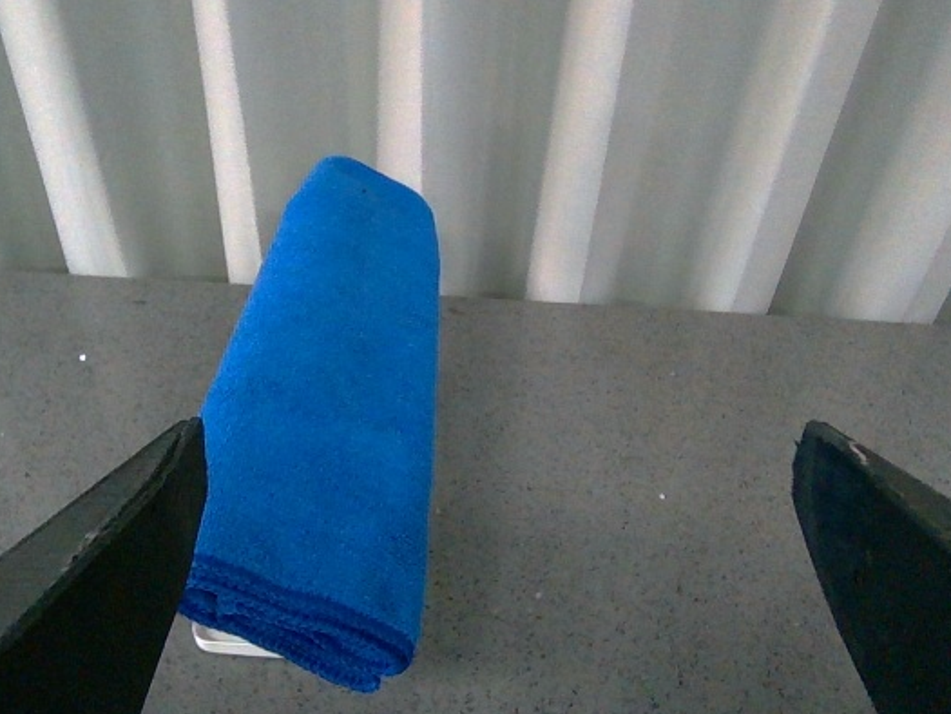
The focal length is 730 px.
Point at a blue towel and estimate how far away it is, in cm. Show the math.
Pixel: (319, 405)
Opposite edges: (203, 409), (432, 433)
Apparent size = √((432 - 203)² + (433 - 409)²) = 230 px
True size ≈ 11.0 cm
Distance from the camera = focal length × true size / apparent size = 730 × 11.0 / 230 = 34.9 cm
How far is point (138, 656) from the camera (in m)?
0.083
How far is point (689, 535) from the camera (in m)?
0.453
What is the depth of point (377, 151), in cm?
63.1
